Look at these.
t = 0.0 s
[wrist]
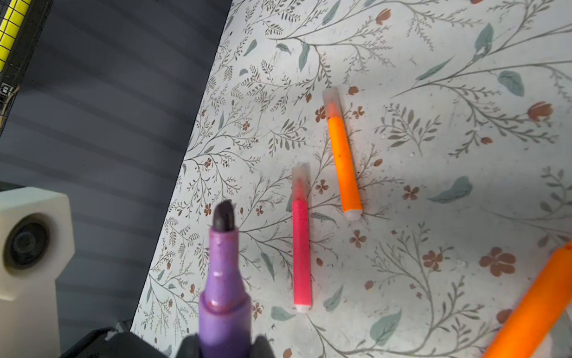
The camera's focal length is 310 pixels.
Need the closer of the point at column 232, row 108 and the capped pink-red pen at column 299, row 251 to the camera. The capped pink-red pen at column 299, row 251.
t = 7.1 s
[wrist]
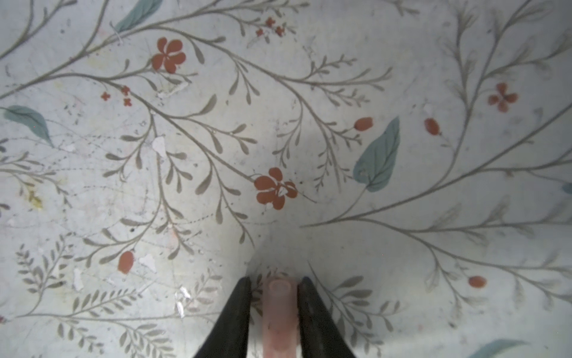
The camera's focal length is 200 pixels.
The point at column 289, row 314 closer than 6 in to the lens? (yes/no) yes
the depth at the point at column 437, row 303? Estimated at 3.7 in.
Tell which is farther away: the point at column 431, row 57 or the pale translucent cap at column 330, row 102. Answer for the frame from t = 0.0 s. The farther one is the pale translucent cap at column 330, row 102.
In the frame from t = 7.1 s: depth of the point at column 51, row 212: It's about 3.8 in away.
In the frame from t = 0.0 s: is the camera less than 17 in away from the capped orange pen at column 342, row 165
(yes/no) yes
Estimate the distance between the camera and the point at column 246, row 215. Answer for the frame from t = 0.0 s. Maybe 15.3 in.
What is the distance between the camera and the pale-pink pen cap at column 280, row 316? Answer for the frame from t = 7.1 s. Roughly 3.7 in.
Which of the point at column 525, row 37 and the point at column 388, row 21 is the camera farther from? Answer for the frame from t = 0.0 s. The farther one is the point at column 388, row 21.
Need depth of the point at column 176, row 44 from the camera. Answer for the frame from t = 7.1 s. Roughly 3.6 in from the viewpoint.
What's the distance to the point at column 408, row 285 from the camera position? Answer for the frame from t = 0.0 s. Roughly 9.8 in.
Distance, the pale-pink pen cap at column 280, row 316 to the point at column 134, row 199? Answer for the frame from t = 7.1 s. My estimate is 3.4 in.
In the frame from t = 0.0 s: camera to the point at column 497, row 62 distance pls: 10.1 in, roughly.
